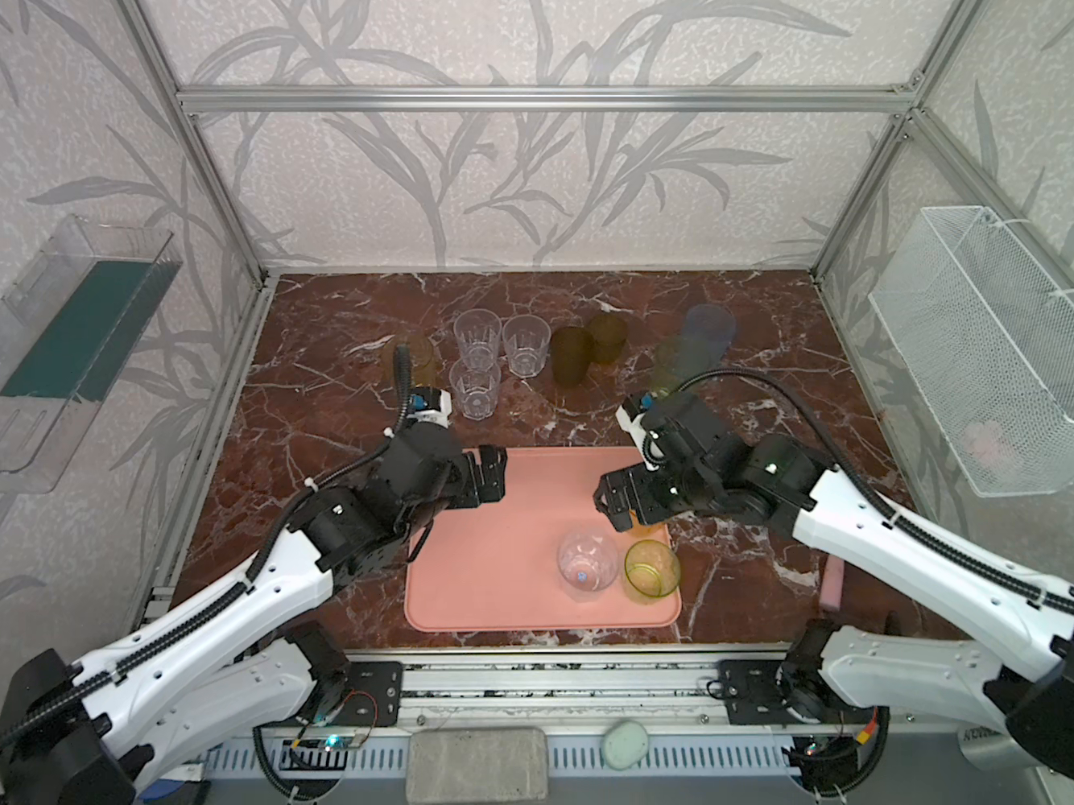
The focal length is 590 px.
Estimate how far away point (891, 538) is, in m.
0.470
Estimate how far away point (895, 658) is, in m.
0.568
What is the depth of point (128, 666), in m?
0.424
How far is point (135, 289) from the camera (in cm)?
70.7
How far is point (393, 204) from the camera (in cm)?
116.3
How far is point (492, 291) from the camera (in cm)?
121.8
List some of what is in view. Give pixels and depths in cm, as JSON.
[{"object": "green short glass", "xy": [652, 569], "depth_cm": 84.4}, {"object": "blue frosted plastic cup", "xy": [708, 332], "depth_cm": 100.7}, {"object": "pale green oval pad", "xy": [625, 744], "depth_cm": 69.8}, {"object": "grey foam block", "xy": [445, 765], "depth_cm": 67.9}]
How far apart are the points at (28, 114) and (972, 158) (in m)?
1.266
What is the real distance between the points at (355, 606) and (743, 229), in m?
0.993
